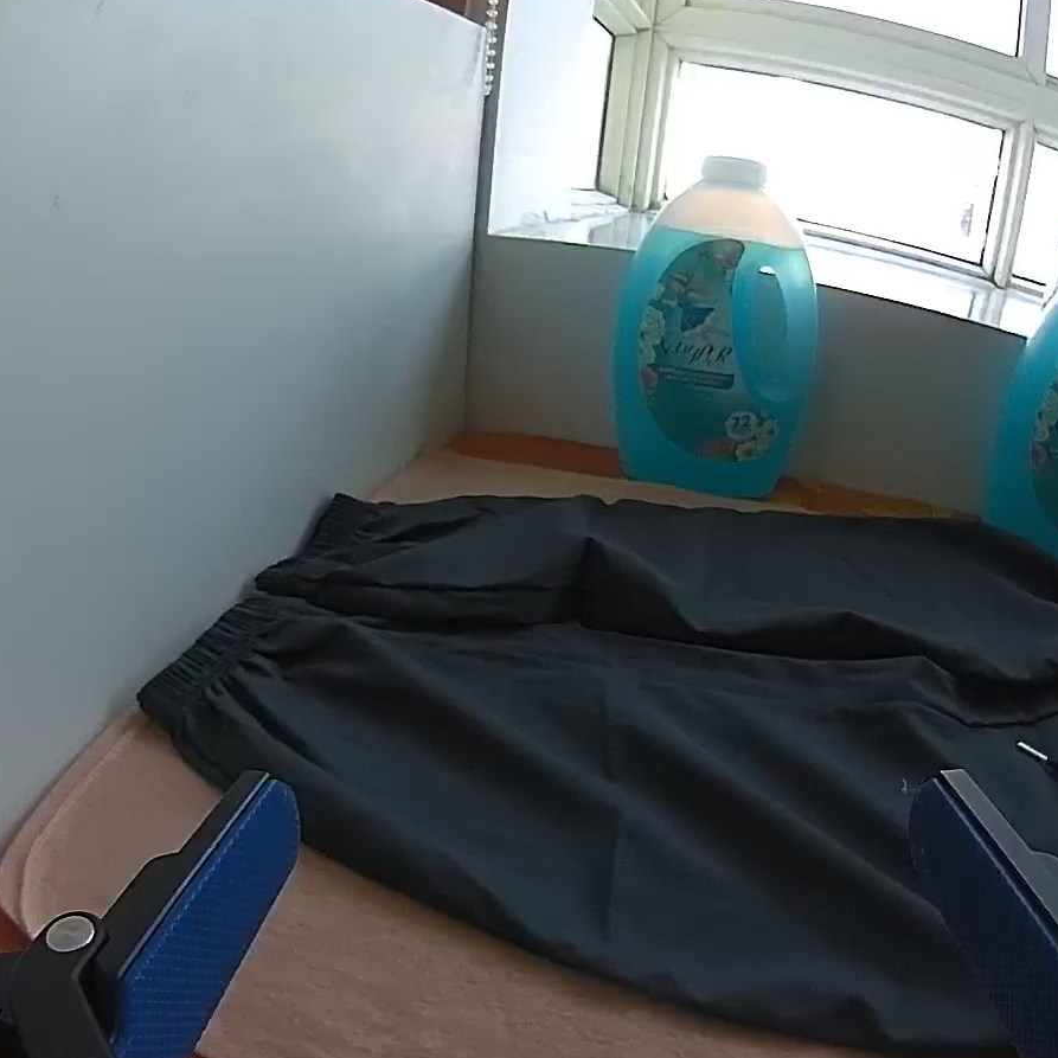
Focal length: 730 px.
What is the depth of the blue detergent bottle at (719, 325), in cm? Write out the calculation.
Physical size ~ 15.7 cm
Edges: (618, 313), (817, 337)
Size in pixels = sqrt((817 - 618)**2 + (337 - 313)**2) = 200 px
Distance from the camera = focal length * physical size / size in pixels = 730 * 15.7 / 200 = 57.3 cm
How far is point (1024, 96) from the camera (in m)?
0.91
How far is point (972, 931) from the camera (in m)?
0.08
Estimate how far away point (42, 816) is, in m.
0.23
